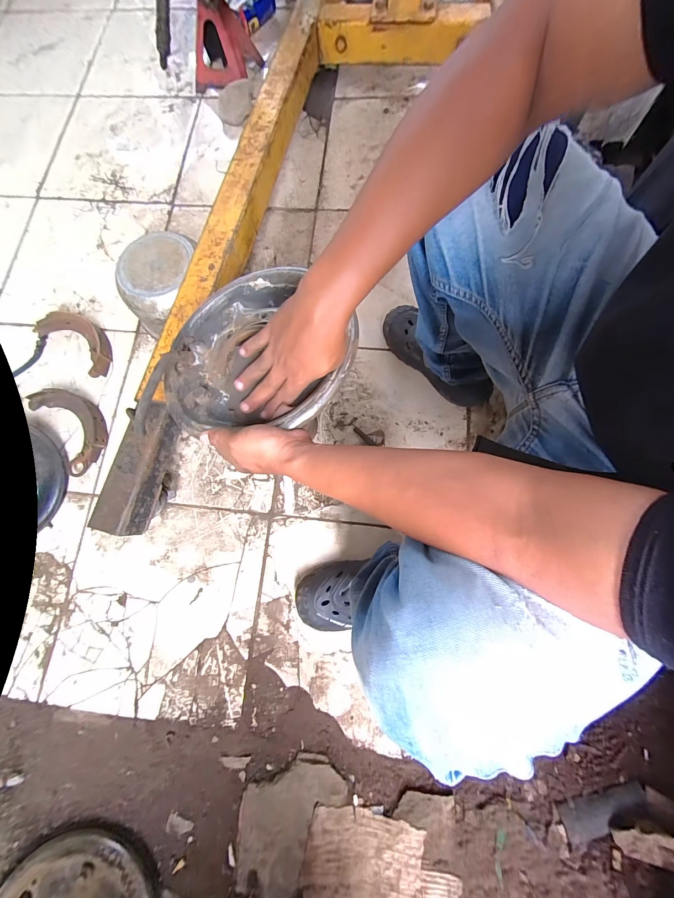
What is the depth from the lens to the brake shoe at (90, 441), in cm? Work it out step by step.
Edges: (35, 392), (85, 473)
Physical span across the view ≈ 21.7 cm
Span in pixels = sqrt((85 - 35)^2 + (473 - 392)^2) = 95 px
Focal length ≈ 310 px
Depth = focal length * physical span / span in pixels = 310 * 21.7 / 95 = 70.8 cm
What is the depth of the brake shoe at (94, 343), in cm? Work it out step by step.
Edges: (38, 320), (107, 374)
Physical span across the view ≈ 21.3 cm
Span in pixels = sqrt((107 - 38)^2 + (374 - 320)^2) = 88 px
Depth = focal length * physical span / span in pixels = 310 * 21.3 / 88 = 75.0 cm
